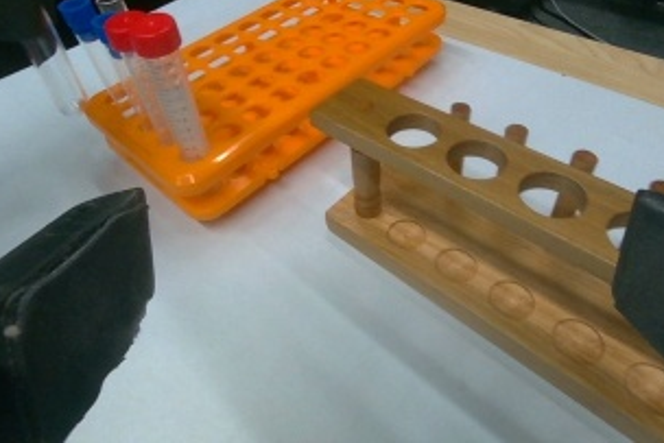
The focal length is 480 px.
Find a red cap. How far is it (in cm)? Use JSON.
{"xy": [156, 33], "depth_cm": 20.0}
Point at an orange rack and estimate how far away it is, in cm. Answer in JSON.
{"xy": [341, 33], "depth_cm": 33.9}
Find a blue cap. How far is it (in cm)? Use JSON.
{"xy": [77, 12], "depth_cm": 24.1}
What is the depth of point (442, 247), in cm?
23.8
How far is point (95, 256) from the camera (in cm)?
6.8
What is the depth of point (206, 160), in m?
0.26
